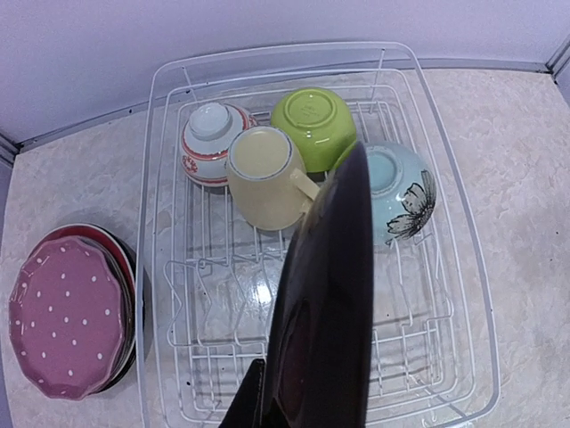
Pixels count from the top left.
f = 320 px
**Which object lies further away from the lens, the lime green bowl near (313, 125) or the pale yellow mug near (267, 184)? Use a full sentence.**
Between the lime green bowl near (313, 125) and the pale yellow mug near (267, 184), the one lying at greater depth is the lime green bowl.

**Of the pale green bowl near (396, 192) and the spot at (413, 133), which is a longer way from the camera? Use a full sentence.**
Between the pale green bowl near (396, 192) and the spot at (413, 133), the greater distance from the camera belongs to the spot at (413, 133).

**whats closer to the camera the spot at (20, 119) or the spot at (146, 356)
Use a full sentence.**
Checking the spot at (20, 119) against the spot at (146, 356), the one with less depth is the spot at (146, 356).

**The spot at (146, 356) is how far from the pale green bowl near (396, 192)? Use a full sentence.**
The 3D distance between the pale green bowl near (396, 192) and the spot at (146, 356) comes to 335 millimetres.

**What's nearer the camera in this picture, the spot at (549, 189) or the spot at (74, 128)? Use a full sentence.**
When the spot at (549, 189) and the spot at (74, 128) are compared by distance to the camera, the closer is the spot at (549, 189).

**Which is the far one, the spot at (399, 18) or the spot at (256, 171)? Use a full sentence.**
Of the spot at (399, 18) and the spot at (256, 171), the more remote from the camera is the spot at (399, 18).

